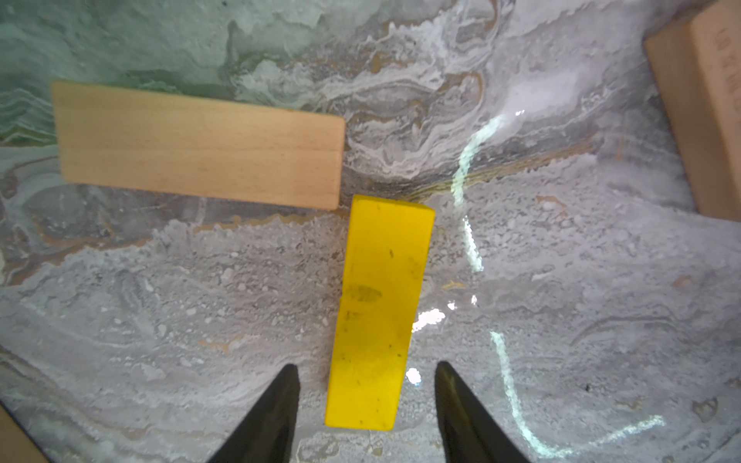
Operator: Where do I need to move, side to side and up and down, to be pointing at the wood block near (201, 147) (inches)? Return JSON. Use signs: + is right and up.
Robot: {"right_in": -2.1, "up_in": 2.8}
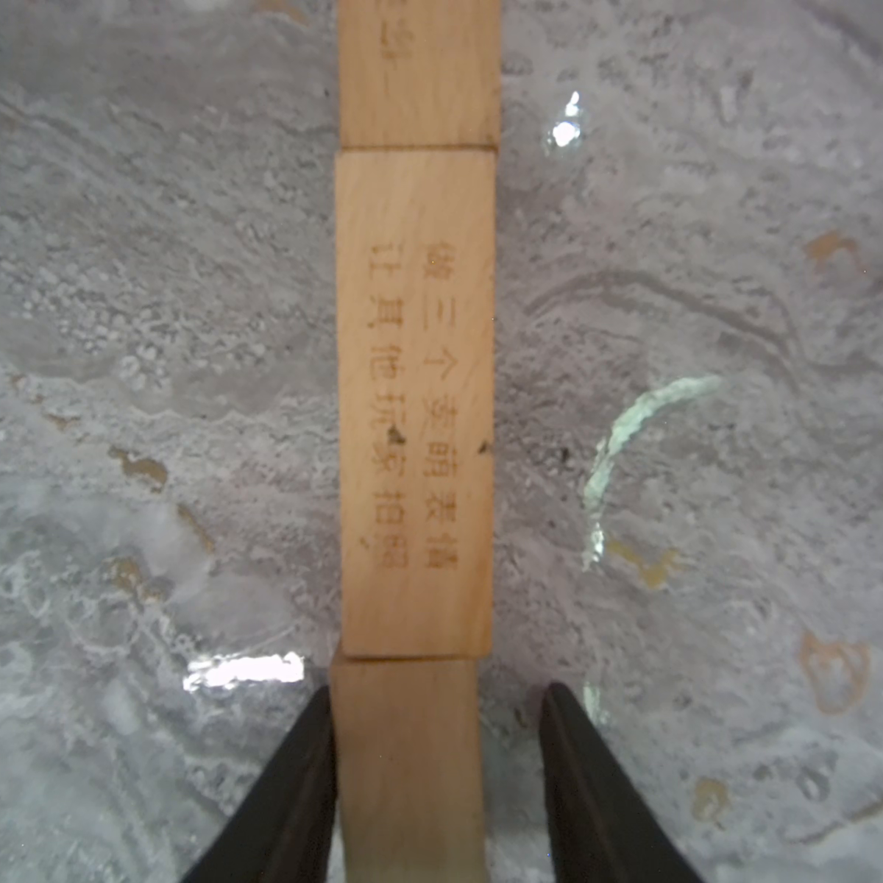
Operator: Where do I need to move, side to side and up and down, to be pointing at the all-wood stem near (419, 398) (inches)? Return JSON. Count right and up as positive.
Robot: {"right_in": -0.1, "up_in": 2.3}
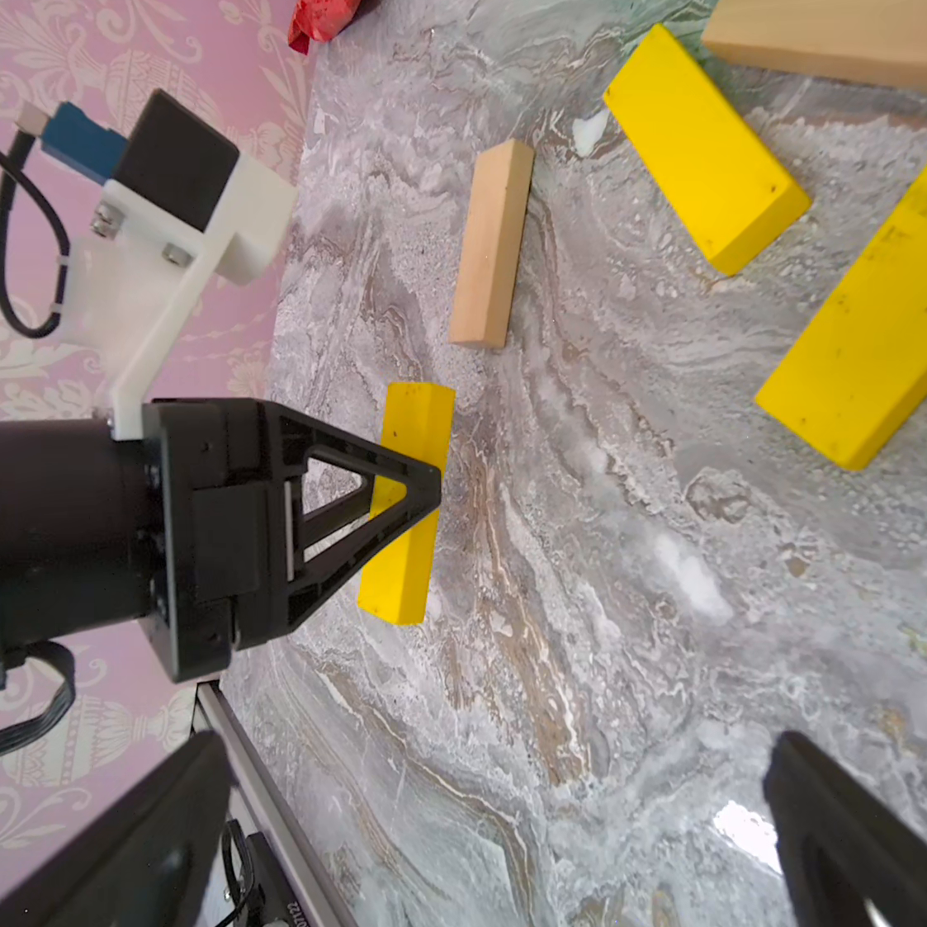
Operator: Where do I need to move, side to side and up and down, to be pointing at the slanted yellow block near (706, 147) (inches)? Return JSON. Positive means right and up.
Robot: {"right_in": 2.7, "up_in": 3.5}
